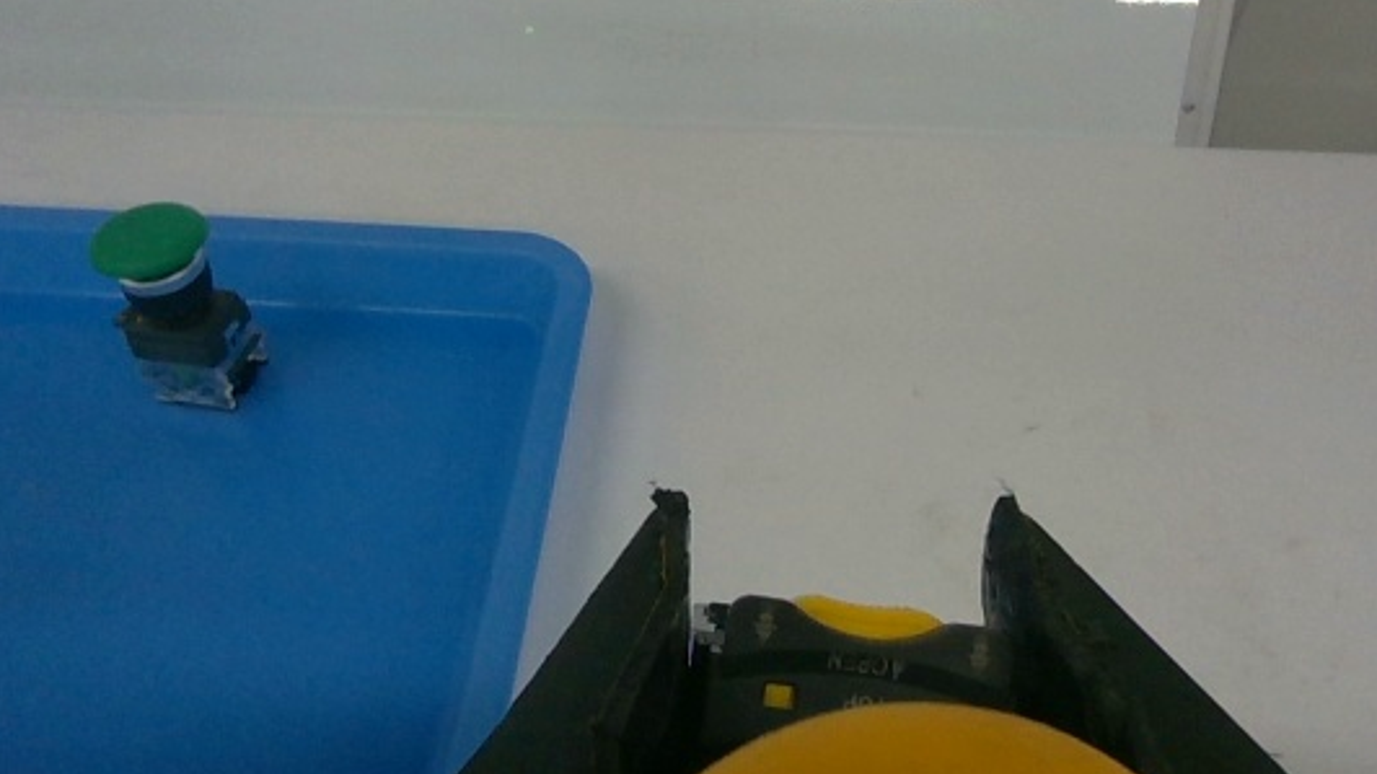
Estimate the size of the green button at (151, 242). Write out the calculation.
Real span: about 3.8 cm
Endpoints: (91, 242), (203, 242)
Apparent span = 203 - 91 = 112 px
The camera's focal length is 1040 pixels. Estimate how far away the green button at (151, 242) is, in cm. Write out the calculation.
Distance from the camera = focal length * real span / apparent span = 1040 * 3.8 / 112 = 35.3 cm
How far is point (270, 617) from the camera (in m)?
0.339
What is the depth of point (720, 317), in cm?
45.5
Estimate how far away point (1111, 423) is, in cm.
42.3
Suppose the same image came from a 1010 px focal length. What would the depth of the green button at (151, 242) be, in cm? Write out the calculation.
Distance from the camera = focal length * real span / apparent span = 1010 * 3.8 / 112 = 34.3 cm
